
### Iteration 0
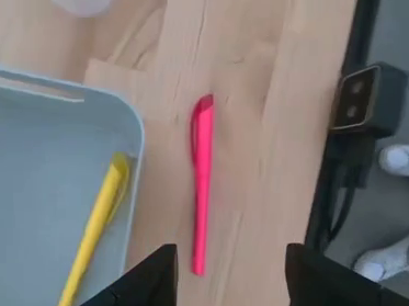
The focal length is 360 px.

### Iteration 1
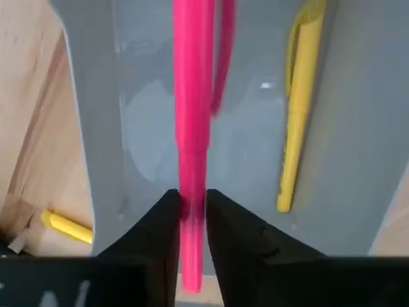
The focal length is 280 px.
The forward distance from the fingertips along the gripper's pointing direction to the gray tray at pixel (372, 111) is 0.076 metres.
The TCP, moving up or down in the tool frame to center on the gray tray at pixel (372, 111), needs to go 0.023 metres up.
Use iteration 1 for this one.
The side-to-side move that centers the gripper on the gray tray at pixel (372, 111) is 0.118 metres to the right.
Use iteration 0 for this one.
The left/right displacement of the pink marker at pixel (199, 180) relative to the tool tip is 0.013 metres to the left.
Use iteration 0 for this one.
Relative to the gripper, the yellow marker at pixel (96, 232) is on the left.
